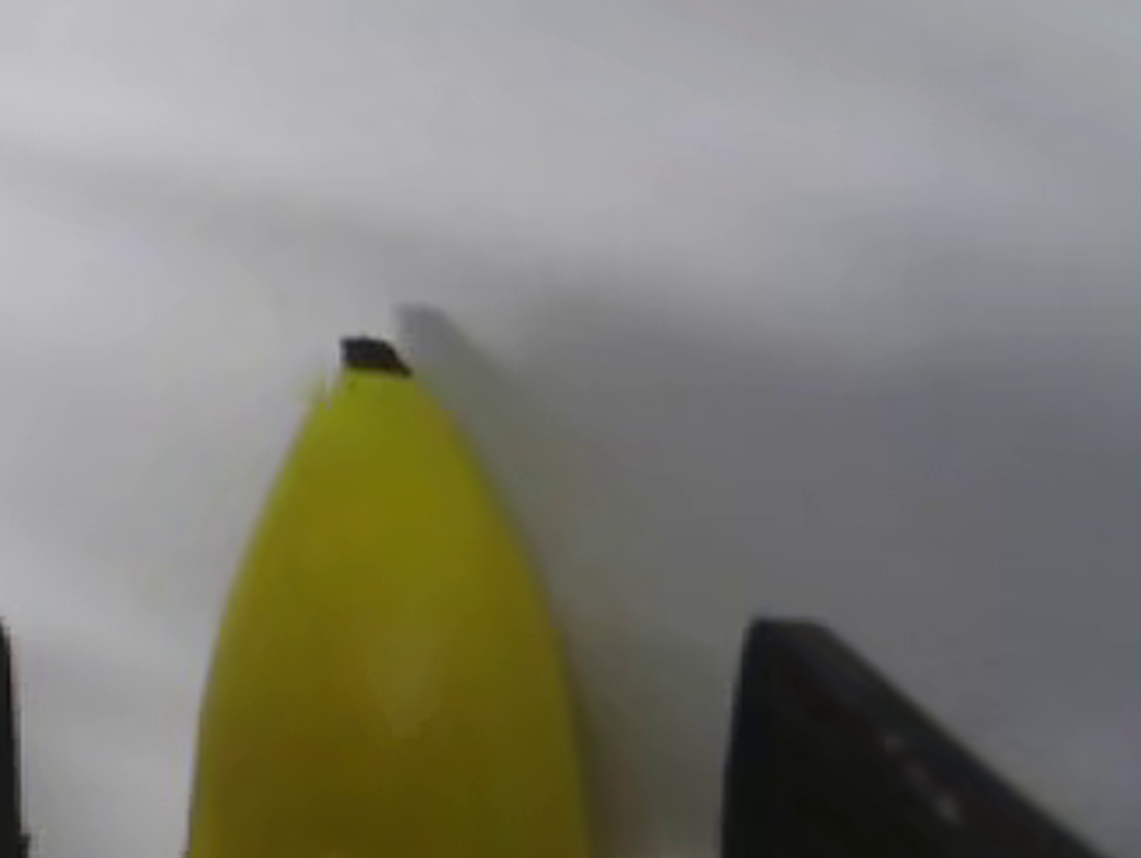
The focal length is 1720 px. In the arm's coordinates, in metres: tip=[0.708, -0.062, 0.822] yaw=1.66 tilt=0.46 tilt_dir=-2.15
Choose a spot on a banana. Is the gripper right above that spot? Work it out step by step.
Banana: pixel (393, 821)
Where the gripper would land: (424, 733)
Gap right in the picture ~ -0.002 m
Gap up in the picture ~ -0.007 m
Picture right, in the arm's axes = (cos(yaw), sin(yaw)) = (cos(1.66), sin(1.66)) = (-0.089, 0.996)
Picture up, in the arm's axes = (-sin(yaw), cos(yaw)) = (-0.996, -0.089)
Move = gap right * picture right + gap up * picture up = -0.002 * (-0.089, 0.996) + (-0.007) * (-0.996, -0.089) = (0.007, -0.001) m
Goal = tip + move = (0.708, -0.062) + (0.007, -0.001) = (0.715, -0.063) m
Distance to move = sqrt(0.007**2 + (-0.001)**2) = 0.007 m
Lined up (within 0.02 m)? 0.007 < 0.02, so yes
